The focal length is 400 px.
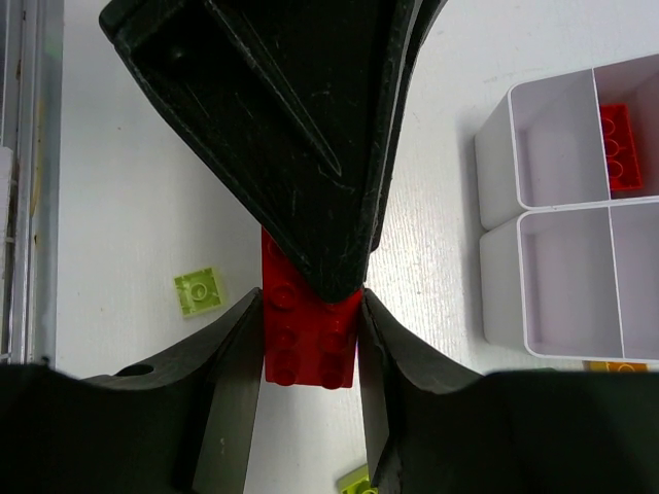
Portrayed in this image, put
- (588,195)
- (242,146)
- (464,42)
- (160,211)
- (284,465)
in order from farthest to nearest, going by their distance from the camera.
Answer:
(464,42) → (160,211) → (284,465) → (588,195) → (242,146)

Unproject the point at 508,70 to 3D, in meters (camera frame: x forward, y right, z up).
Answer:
(0.365, 0.163, 0.167)

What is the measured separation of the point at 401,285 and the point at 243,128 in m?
0.251

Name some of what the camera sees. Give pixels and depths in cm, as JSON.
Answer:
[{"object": "white containers", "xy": [496, 154], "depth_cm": 30.6}, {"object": "red lego", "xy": [309, 350], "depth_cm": 13.4}, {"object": "red brick", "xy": [621, 149], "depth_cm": 28.2}]

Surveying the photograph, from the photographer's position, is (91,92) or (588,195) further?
(91,92)

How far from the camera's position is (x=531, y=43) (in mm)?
370

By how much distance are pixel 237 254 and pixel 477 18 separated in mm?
311

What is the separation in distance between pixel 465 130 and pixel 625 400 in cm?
35.8

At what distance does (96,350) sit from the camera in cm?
31.6

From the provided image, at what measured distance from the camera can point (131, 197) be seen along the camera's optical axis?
0.338m

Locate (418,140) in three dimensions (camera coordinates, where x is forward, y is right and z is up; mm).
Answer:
(352, 78, 98)

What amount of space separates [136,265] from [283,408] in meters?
0.166

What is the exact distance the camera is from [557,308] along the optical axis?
30.1cm

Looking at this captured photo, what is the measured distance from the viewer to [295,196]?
0.104m

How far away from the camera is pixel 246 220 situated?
336 mm

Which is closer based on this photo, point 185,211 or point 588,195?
point 588,195

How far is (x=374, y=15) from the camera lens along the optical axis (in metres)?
0.087

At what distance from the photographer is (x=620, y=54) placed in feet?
1.213
